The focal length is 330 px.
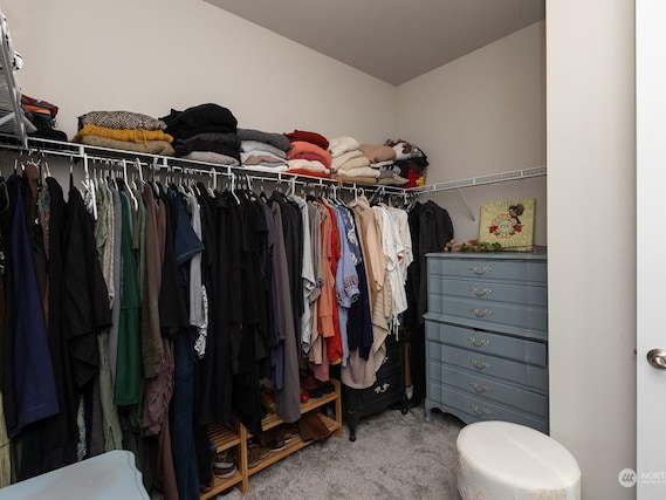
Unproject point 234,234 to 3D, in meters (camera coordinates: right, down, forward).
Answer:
(-0.48, -0.07, 1.65)

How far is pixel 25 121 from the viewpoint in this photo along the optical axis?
120cm

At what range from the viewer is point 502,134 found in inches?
99.4

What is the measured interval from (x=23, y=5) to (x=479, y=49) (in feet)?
9.40

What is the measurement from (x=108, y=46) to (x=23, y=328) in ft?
4.95

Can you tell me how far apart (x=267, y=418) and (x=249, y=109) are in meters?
2.02

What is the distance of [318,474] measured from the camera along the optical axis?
191 cm

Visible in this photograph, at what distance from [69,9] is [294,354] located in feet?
6.90

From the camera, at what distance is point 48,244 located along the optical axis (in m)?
1.29

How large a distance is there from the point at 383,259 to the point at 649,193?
138cm

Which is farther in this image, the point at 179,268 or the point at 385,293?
the point at 385,293

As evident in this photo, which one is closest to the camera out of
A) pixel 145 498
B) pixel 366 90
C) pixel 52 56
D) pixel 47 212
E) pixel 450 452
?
pixel 145 498

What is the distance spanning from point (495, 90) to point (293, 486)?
9.86ft

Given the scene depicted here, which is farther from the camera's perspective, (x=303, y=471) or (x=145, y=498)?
(x=303, y=471)

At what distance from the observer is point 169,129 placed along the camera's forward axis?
71.0 inches

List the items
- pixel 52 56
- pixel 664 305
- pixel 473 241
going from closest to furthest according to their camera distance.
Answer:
pixel 664 305, pixel 52 56, pixel 473 241

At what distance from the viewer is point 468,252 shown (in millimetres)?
2421

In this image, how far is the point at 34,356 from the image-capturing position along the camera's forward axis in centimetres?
118

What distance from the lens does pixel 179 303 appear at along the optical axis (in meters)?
1.43

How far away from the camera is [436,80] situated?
2.95 m

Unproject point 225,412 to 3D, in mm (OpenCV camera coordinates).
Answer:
(-507, 767, 1581)

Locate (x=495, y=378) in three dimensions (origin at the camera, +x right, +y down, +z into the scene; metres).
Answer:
(1.02, 0.81, 2.09)
